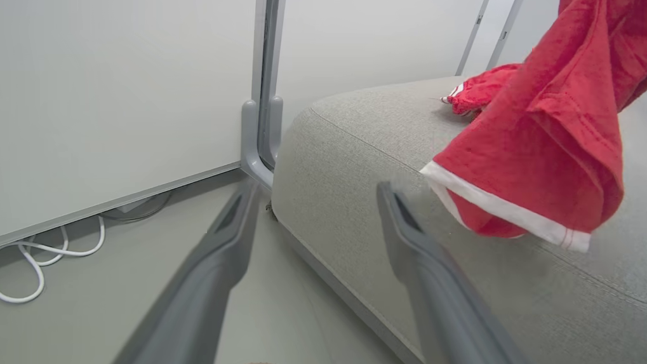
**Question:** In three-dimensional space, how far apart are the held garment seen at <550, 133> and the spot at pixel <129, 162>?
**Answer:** 66.2 cm

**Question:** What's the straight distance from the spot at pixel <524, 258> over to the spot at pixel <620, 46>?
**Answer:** 19.3 cm

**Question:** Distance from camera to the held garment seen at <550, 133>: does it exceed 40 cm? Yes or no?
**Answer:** no

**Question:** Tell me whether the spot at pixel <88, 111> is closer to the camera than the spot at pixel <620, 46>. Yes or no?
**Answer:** no

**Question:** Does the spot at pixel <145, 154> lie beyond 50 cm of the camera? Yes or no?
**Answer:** yes

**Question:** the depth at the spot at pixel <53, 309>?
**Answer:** 50.3 cm

